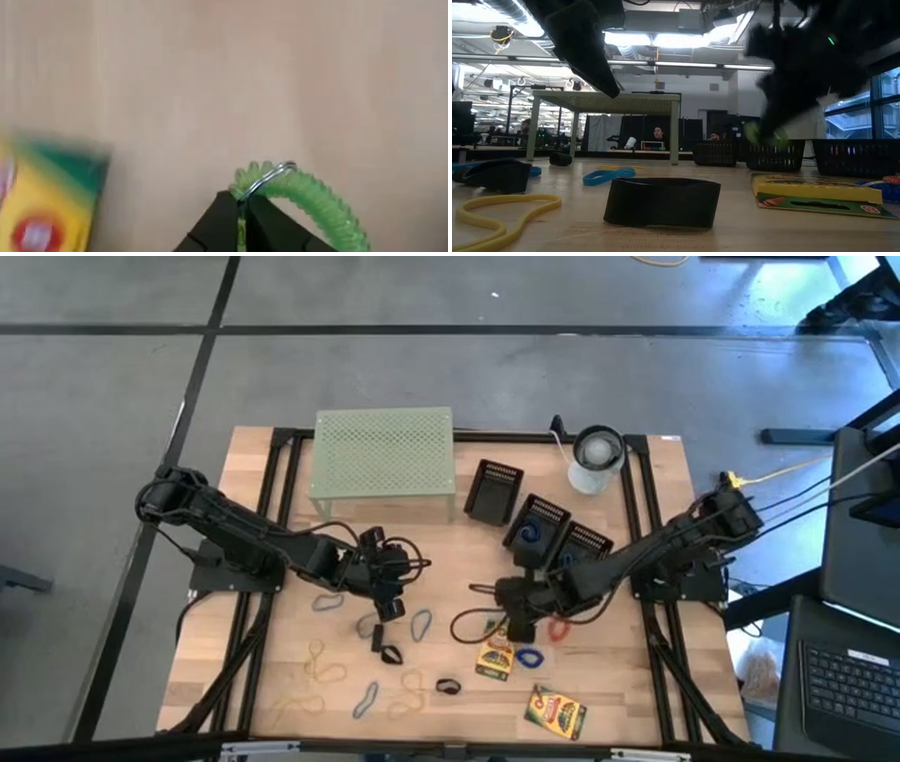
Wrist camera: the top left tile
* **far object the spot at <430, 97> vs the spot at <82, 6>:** the spot at <430, 97>
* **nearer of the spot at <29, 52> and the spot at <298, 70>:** the spot at <29, 52>
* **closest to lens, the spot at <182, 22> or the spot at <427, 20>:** the spot at <182, 22>
